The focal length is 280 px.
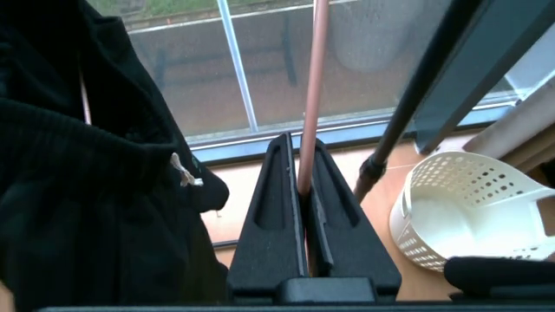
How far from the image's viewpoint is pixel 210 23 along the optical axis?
818mm

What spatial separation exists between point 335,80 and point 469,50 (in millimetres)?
442

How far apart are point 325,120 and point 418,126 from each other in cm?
42.6

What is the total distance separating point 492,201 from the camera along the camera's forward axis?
3.351ft

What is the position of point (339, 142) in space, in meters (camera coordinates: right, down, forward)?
(0.302, -0.064, 1.320)

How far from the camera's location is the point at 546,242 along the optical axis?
811mm

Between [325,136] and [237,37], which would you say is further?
[325,136]

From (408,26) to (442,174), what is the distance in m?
0.57

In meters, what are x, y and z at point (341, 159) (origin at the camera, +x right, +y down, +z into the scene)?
(0.315, 0.013, 1.341)

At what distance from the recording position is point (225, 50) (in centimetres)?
90.8

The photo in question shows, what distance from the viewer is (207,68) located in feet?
3.17

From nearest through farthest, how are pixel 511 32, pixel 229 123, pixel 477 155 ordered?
pixel 511 32 < pixel 477 155 < pixel 229 123

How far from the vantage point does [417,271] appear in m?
1.09

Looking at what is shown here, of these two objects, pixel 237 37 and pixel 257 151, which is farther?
pixel 257 151

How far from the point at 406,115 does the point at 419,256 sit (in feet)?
2.80

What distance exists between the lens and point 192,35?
84.4 cm

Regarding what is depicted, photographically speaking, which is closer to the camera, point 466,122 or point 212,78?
point 212,78

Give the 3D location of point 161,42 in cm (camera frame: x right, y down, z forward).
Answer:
(-34.2, -34.6, 85.2)

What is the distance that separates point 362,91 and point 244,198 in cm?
68.7

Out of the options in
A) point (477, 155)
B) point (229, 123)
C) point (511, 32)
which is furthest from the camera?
point (229, 123)

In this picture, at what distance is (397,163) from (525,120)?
48.8 centimetres

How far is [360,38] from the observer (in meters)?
0.92

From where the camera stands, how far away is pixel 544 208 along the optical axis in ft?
3.87
